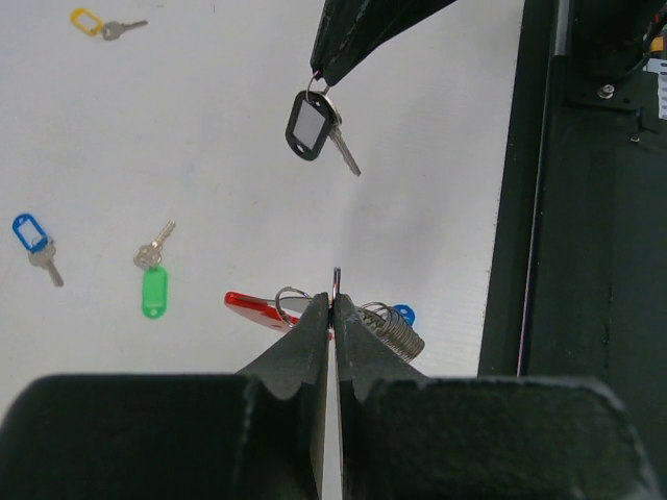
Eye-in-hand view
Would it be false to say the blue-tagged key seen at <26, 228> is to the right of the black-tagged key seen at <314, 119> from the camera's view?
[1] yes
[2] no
1
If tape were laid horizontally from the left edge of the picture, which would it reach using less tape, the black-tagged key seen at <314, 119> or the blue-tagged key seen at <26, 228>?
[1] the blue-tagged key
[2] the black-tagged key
1
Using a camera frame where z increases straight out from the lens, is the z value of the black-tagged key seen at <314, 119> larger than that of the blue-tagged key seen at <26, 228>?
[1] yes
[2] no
2
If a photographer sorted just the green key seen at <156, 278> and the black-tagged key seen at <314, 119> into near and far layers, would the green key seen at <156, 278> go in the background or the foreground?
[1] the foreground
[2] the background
2
